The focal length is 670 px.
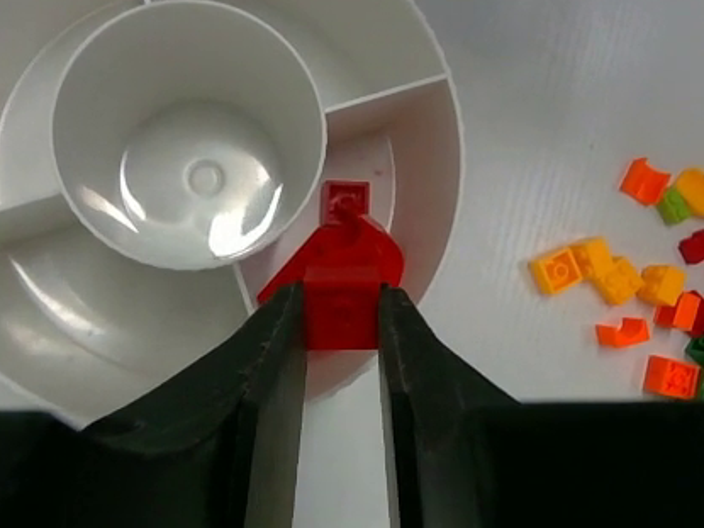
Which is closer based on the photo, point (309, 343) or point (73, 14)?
point (309, 343)

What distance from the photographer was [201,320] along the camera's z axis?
0.821ft

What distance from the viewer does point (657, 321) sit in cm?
30.0

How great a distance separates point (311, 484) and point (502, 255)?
0.407 ft

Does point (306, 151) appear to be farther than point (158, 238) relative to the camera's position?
No

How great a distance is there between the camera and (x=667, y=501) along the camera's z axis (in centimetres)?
3.1

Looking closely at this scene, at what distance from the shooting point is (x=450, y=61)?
28.4 centimetres

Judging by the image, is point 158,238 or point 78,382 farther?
point 158,238

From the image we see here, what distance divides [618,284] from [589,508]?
275mm

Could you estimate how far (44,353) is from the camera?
19.7 centimetres

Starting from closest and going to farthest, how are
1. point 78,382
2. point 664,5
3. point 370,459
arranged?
1. point 78,382
2. point 370,459
3. point 664,5

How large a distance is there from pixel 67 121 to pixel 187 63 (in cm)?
5.0

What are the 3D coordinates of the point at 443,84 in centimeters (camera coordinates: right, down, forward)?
(2.6, -5.2, 18.7)

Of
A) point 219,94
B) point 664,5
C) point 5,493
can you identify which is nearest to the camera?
point 5,493

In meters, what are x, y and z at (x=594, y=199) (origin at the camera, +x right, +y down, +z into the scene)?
(0.110, -0.029, 0.297)

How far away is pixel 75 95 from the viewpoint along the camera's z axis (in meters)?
0.15

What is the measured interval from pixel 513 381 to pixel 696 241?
109 millimetres

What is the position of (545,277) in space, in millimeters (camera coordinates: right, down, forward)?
(83, 6, 282)

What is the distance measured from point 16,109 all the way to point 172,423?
0.627ft

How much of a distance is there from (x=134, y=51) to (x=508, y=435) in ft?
0.50

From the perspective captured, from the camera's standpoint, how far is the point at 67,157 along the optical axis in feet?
0.49

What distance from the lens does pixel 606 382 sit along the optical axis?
0.30 metres

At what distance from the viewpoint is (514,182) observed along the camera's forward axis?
0.949ft
